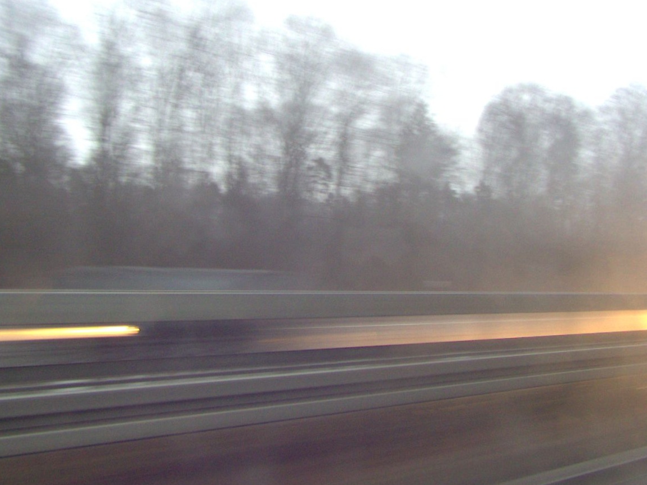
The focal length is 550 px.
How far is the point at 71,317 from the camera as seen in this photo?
309cm

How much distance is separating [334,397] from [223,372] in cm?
81

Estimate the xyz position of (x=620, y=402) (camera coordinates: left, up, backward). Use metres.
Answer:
(-3.10, -1.62, -5.98)

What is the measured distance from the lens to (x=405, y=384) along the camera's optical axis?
4301mm

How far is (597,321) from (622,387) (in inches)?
35.8

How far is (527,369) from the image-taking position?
518 cm

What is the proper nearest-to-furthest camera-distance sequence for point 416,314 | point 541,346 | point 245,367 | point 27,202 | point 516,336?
1. point 245,367
2. point 416,314
3. point 541,346
4. point 516,336
5. point 27,202

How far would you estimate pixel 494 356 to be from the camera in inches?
192

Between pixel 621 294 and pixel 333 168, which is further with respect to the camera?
pixel 333 168

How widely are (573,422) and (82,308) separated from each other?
4.37 m

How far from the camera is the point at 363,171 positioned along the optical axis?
44.7 m

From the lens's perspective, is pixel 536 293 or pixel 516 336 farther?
pixel 516 336

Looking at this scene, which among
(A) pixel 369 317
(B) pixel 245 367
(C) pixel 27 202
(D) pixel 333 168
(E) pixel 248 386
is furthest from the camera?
(D) pixel 333 168

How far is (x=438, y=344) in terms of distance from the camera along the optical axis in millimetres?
5031

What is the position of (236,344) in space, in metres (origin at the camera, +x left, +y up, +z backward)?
(0.67, -0.74, -4.10)

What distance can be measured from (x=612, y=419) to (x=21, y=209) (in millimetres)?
31654

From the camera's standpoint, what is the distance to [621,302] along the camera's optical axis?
650 centimetres

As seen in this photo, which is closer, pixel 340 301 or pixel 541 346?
pixel 340 301

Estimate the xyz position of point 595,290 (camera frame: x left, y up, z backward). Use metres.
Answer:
(-2.94, -0.51, -6.25)

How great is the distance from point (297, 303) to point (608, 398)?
3988mm

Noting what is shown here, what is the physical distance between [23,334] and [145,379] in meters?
0.82

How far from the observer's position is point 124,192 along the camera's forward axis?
37280 millimetres

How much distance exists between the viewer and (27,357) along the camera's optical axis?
3271mm
